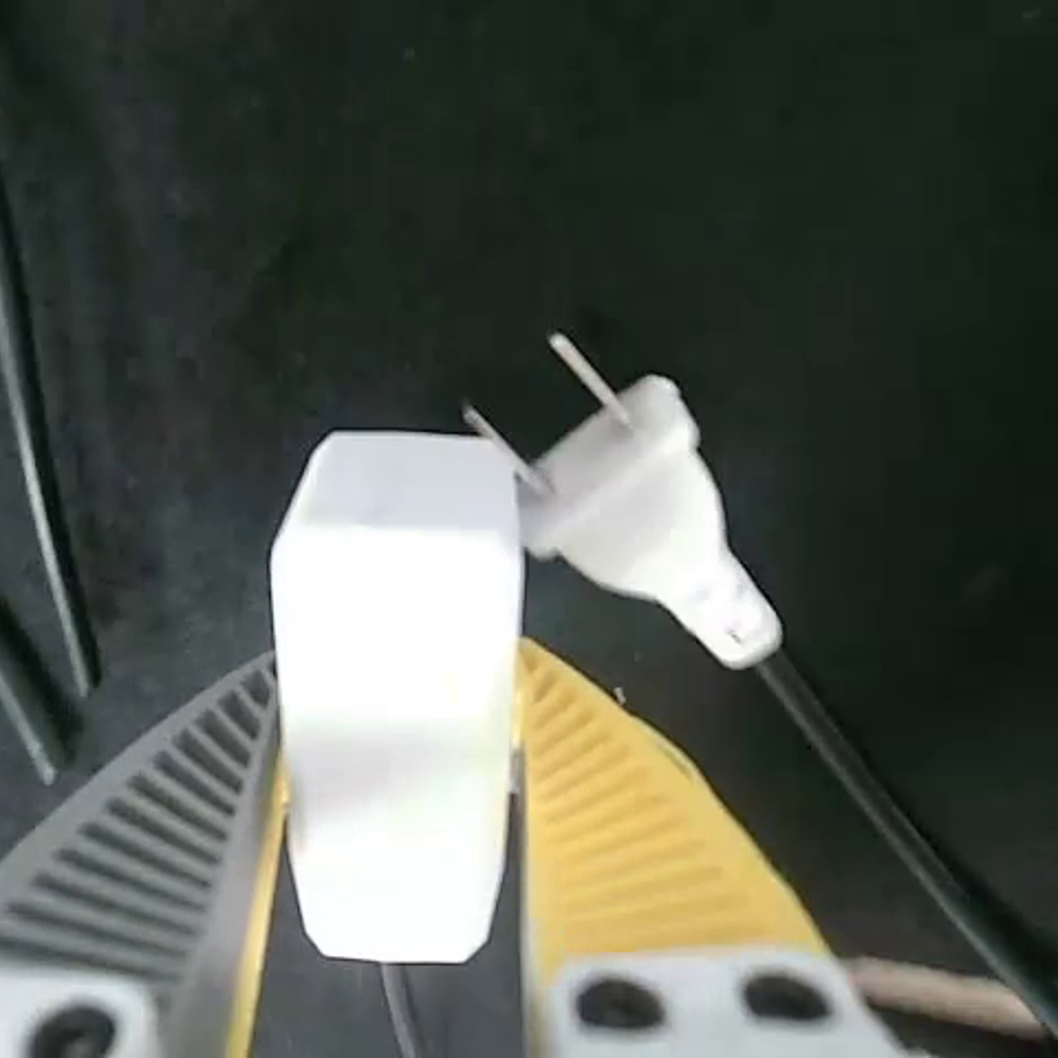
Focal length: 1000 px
width check, the white block at column 395, row 556 vs 6 cm: is it wider
Yes or no?
=> No
Which one is more in the foreground, the white block at column 395, row 556 or the white plug at column 622, row 501? Tell me briefly.
=> The white block.
